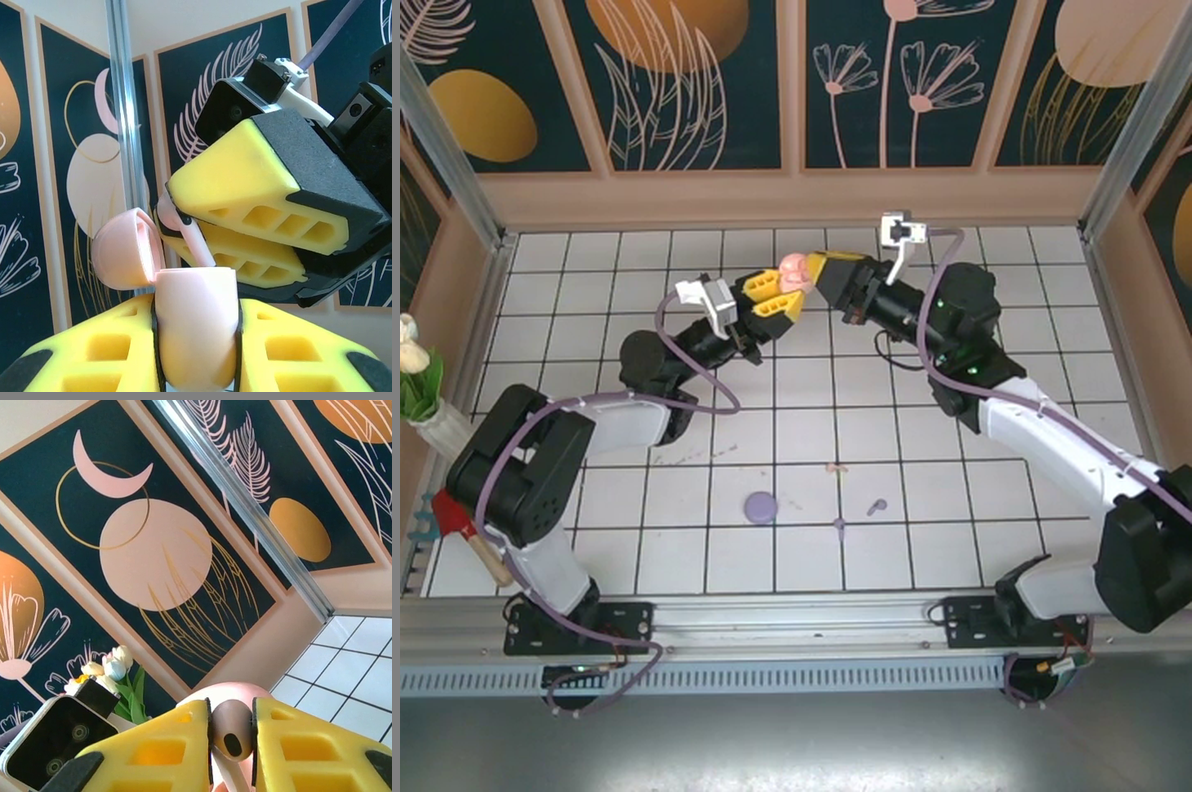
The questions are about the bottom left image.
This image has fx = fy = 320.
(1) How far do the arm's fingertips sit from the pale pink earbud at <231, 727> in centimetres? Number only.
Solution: 0.9
